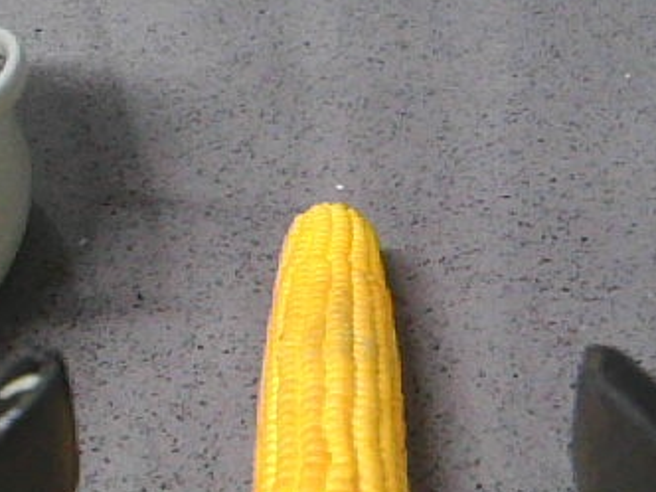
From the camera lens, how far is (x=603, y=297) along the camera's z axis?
1.286 feet

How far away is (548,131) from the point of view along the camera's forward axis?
0.467 m

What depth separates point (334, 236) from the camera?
0.369 meters

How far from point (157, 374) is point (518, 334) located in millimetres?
142

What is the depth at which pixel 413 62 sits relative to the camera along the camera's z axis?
520mm

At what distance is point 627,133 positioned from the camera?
46.0cm

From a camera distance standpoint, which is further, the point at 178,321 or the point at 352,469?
the point at 178,321

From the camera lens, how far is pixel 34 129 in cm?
50.7

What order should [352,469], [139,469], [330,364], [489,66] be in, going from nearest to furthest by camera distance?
[352,469], [330,364], [139,469], [489,66]

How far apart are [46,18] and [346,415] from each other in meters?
0.383

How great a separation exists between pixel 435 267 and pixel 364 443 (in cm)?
12.8

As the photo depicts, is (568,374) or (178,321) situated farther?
(178,321)

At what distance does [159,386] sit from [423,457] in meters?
0.106

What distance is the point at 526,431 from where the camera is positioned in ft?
1.156

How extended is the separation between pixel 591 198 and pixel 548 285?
0.057 meters

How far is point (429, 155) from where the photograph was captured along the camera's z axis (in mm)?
464

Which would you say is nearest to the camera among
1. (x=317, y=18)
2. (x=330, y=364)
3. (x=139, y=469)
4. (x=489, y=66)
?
(x=330, y=364)

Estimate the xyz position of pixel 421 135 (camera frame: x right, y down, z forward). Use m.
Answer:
(0.047, -0.055, 0.475)

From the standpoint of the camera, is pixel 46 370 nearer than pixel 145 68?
Yes

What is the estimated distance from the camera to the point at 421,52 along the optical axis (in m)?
0.525

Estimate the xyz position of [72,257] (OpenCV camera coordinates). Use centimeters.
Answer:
(-11.5, 0.5, 43.6)

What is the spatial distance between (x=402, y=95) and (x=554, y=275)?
5.62 inches

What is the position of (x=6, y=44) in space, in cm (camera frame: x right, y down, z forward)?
(-11.5, -7.2, 34.0)
